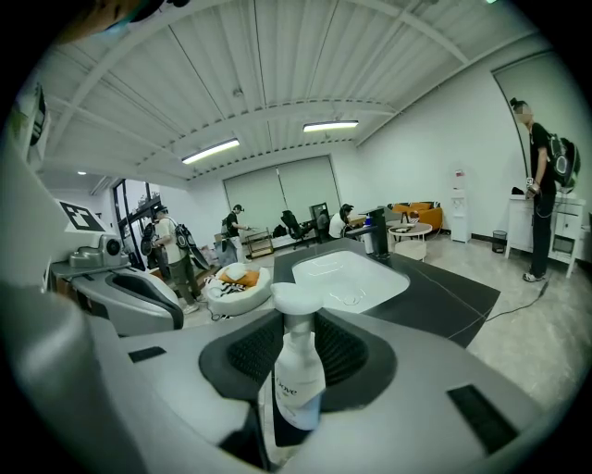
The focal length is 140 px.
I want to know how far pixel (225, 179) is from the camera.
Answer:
3.79 metres
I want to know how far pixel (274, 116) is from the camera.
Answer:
2.00 metres
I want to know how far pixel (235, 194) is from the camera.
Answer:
4.02 metres
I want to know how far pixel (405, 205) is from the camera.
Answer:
3.03 metres
